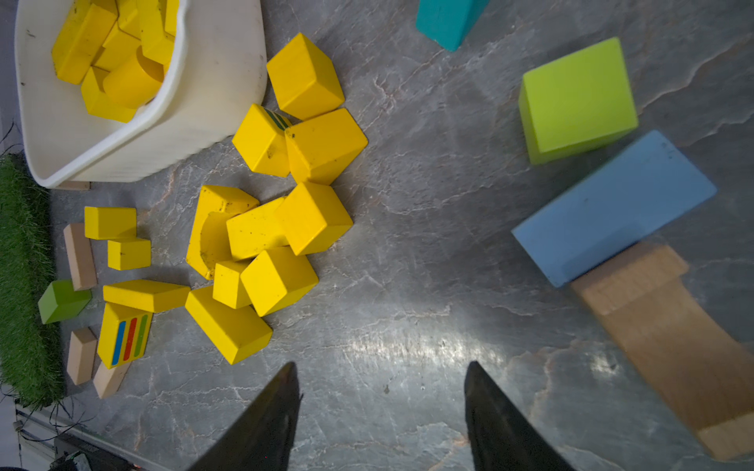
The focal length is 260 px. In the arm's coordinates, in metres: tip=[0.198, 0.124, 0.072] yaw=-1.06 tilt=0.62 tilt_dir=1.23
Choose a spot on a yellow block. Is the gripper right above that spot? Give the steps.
Yellow block: pixel (236, 331)
Where the gripper would land: (426, 322)
Gap right in the image ≈ -0.129 m
Gap up in the image ≈ -0.018 m
Image right, in the arm's axes = (cos(yaw), sin(yaw)) = (cos(-1.06), sin(-1.06)) = (0.489, -0.872)
Image up, in the arm's axes = (-sin(yaw), cos(yaw)) = (0.872, 0.489)
Move = gap right · image right + gap up · image up = -0.129 · (0.489, -0.872) + (-0.018) · (0.872, 0.489) = (-0.079, 0.104) m
New position = tip + move = (0.198, 0.124) + (-0.079, 0.104) = (0.119, 0.228) m
Distance to move = √((-0.079)² + 0.104²) = 0.131 m
Lined up (within 0.02 m)? 0.131 ≥ 0.02, so no
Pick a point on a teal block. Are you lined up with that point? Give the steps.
Teal block: pixel (446, 18)
Where the gripper would land: (426, 322)
Gap right in the image ≈ 0.012 m
Gap up in the image ≈ 0.150 m
Image right, in the arm's axes = (cos(yaw), sin(yaw)) = (cos(-1.06), sin(-1.06)) = (0.489, -0.872)
Image up, in the arm's axes = (-sin(yaw), cos(yaw)) = (0.872, 0.489)
Move = gap right · image right + gap up · image up = 0.012 · (0.489, -0.872) + 0.150 · (0.872, 0.489) = (0.137, 0.063) m
New position = tip + move = (0.198, 0.124) + (0.137, 0.063) = (0.335, 0.187) m
Distance to move = √(0.137² + 0.063²) = 0.151 m
Lined up (within 0.02 m)? 0.151 ≥ 0.02, so no
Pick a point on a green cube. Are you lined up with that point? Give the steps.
Green cube: pixel (577, 108)
Where the gripper would land: (426, 322)
Gap right in the image ≈ 0.063 m
Gap up in the image ≈ 0.092 m
Image right, in the arm's axes = (cos(yaw), sin(yaw)) = (cos(-1.06), sin(-1.06)) = (0.489, -0.872)
Image up, in the arm's axes = (-sin(yaw), cos(yaw)) = (0.872, 0.489)
Move = gap right · image right + gap up · image up = 0.063 · (0.489, -0.872) + 0.092 · (0.872, 0.489) = (0.111, -0.010) m
New position = tip + move = (0.198, 0.124) + (0.111, -0.010) = (0.309, 0.114) m
Distance to move = √(0.111² + (-0.010)²) = 0.111 m
Lined up (within 0.02 m)? 0.111 ≥ 0.02, so no
